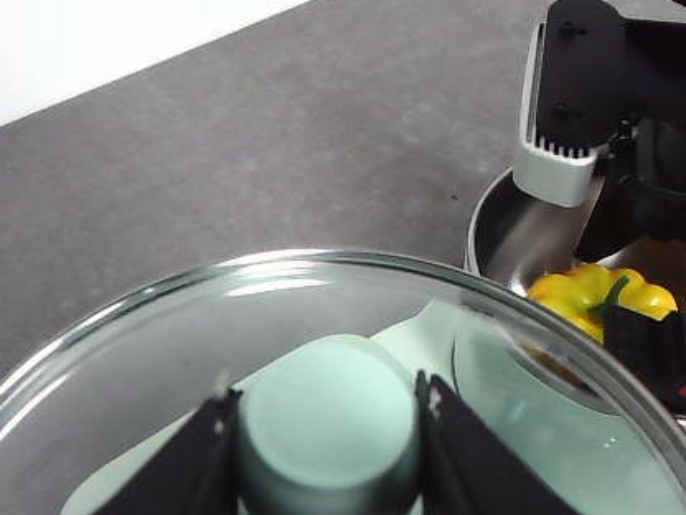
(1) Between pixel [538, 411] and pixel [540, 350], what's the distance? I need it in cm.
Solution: approximately 1.5 cm
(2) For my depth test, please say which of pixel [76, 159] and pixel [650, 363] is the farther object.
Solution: pixel [76, 159]
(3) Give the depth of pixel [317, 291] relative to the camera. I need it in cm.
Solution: approximately 17.8 cm
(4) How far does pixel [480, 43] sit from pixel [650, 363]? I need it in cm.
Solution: approximately 46.3 cm
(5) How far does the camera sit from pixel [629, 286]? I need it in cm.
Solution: approximately 35.4 cm
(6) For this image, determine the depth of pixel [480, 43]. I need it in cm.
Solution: approximately 66.5 cm
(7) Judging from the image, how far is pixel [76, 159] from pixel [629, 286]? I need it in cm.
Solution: approximately 41.8 cm
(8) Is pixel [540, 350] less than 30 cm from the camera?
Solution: yes
